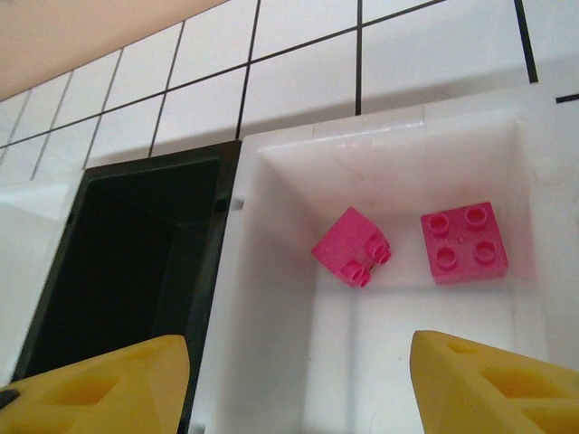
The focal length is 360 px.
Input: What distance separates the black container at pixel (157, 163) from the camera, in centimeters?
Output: I'd estimate 19.3 cm.
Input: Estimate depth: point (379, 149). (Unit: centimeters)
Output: About 14.6 cm from the camera.
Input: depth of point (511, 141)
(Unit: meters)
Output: Estimated at 0.128 m.
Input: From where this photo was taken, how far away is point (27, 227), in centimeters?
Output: Its depth is about 28.4 cm.
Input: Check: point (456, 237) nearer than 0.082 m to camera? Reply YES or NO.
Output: NO
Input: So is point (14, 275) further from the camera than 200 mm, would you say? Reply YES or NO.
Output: YES
